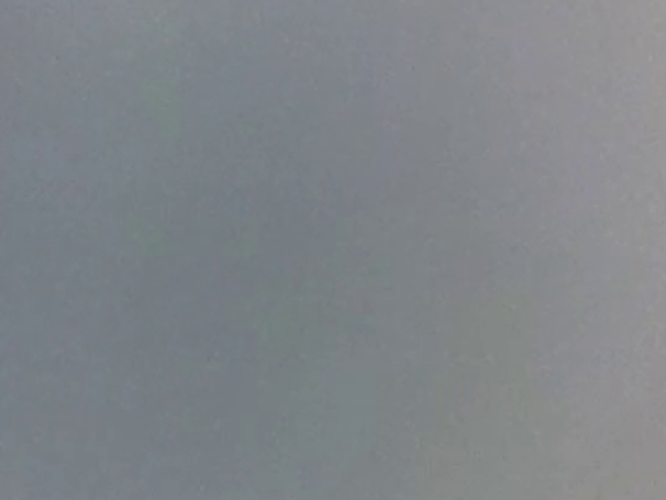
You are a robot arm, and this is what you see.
The camera is separated from point (437, 381) by 15.1 inches.
The distance between the lens and point (550, 59) is 14.8 inches.
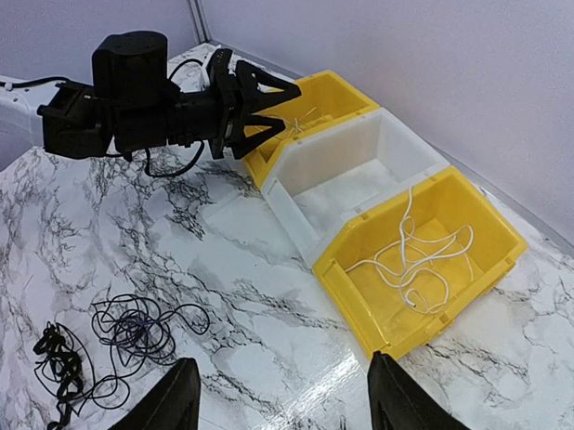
The camera is separated from point (430, 44) by 13.7 inches.
The distance between the lens and point (184, 287) is 13.6 inches.
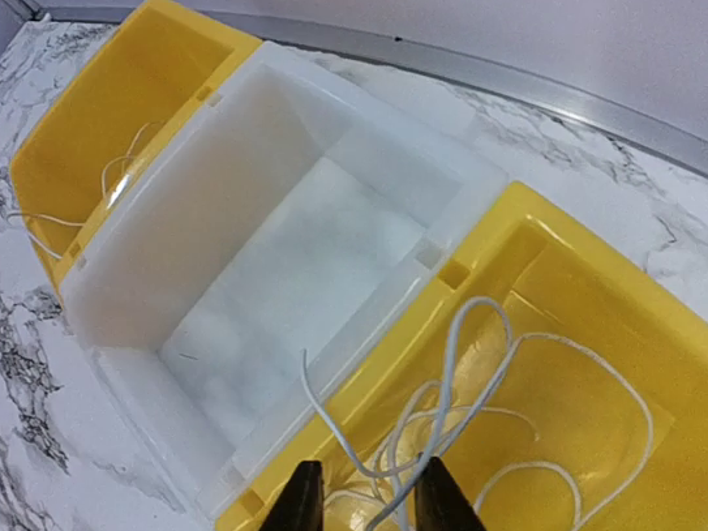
The camera is separated from point (557, 273) by 5.0 inches.
The distance between the lens and point (275, 433) is 4.8 inches.
